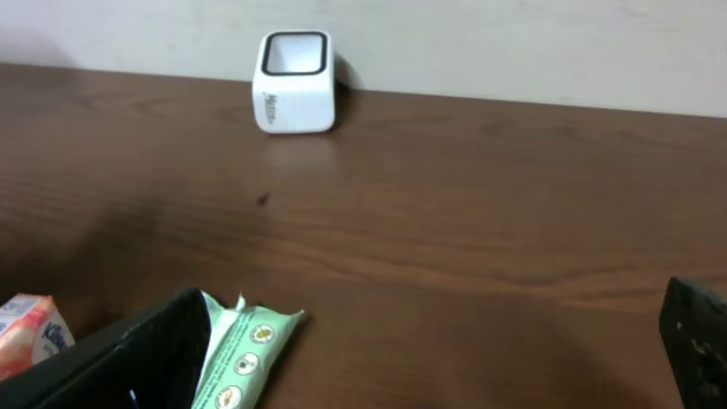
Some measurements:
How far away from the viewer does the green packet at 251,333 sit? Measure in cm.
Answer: Around 25.4 centimeters.
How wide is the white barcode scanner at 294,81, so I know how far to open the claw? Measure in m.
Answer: It's about 0.087 meters across.
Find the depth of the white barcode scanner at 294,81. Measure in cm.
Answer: Approximately 48.7 centimeters.
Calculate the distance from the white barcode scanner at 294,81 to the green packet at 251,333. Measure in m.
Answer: Close to 0.299 meters.
